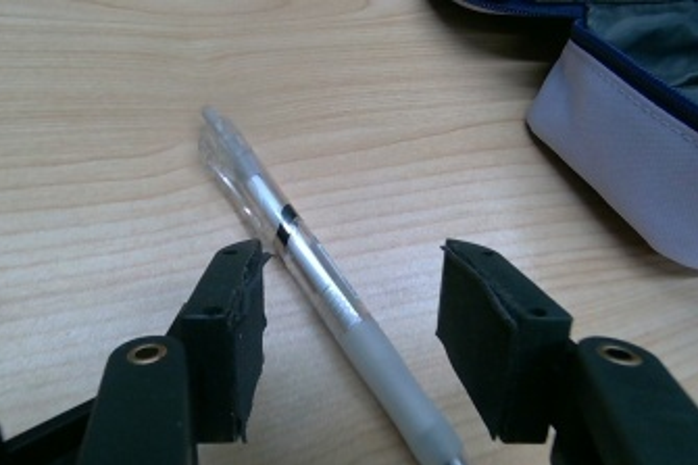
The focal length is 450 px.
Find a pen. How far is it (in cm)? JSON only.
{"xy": [255, 192], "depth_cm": 14.2}
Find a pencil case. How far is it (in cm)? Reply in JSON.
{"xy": [640, 107], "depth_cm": 14.4}
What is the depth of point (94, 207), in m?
0.140
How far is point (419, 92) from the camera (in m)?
0.195
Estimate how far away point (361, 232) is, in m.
0.150
